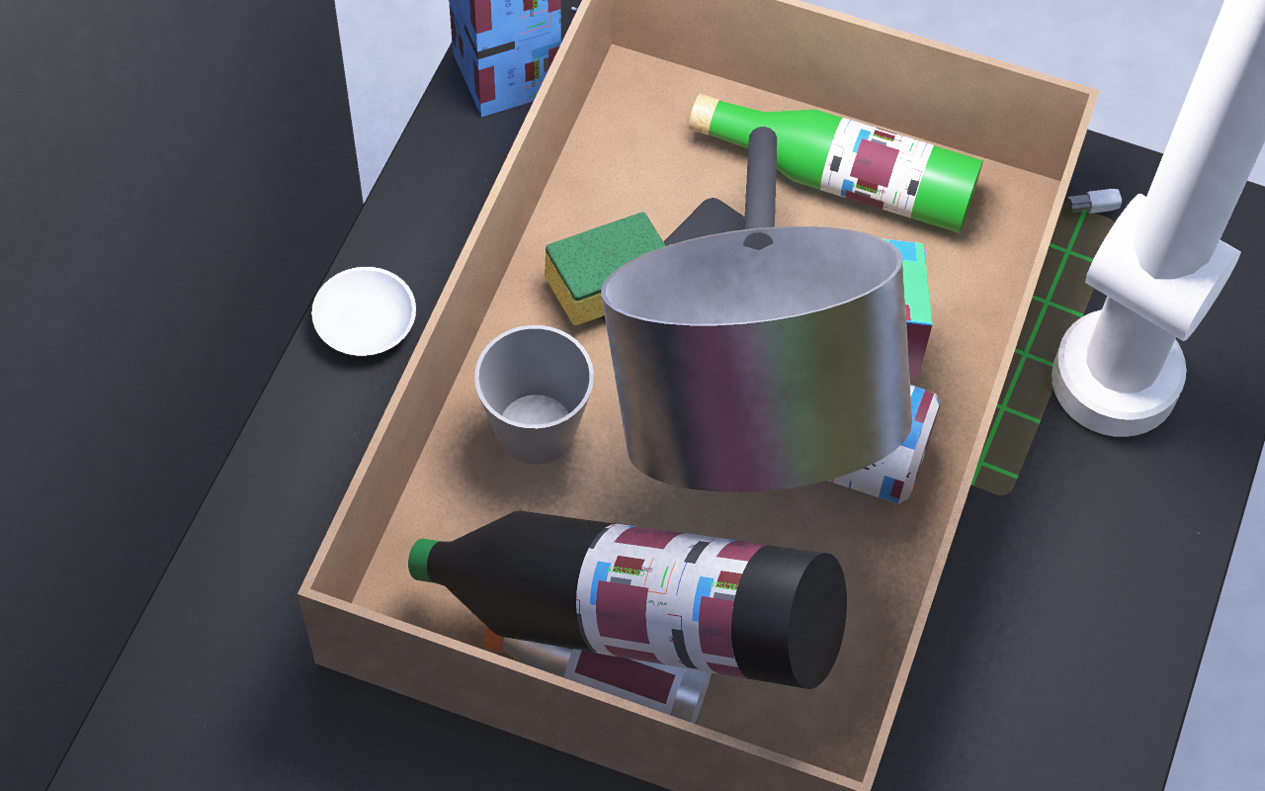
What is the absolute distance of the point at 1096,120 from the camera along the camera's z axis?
2.744 metres

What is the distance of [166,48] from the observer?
1816 mm

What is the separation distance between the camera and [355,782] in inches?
62.50

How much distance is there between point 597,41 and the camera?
1.846 metres

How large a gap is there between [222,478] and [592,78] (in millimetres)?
455

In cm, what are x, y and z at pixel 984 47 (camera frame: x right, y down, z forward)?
(43.1, -42.5, 279.3)

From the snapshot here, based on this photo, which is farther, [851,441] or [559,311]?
[559,311]

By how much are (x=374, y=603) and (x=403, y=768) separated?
12.7 cm

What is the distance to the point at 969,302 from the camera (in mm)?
1787

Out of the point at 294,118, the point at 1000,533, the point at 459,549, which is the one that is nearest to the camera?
the point at 459,549

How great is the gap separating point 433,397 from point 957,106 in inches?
18.96

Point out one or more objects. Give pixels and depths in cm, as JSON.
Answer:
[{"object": "plug", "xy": [1095, 201], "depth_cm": 182.2}, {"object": "sponge", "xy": [594, 261], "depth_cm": 174.0}]

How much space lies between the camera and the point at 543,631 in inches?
60.26

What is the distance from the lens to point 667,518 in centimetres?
168.9

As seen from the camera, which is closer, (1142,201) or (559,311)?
(1142,201)

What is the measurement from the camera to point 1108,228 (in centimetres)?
182.7

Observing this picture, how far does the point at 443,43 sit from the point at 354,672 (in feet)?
4.321

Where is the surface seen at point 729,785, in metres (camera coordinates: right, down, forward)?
(0.066, 0.263, 1.541)
